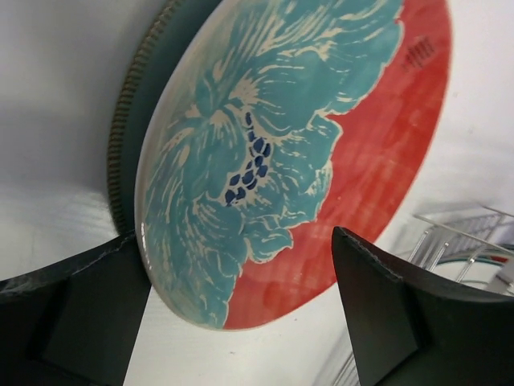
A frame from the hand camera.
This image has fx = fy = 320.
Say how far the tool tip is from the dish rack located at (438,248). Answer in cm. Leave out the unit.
34.8
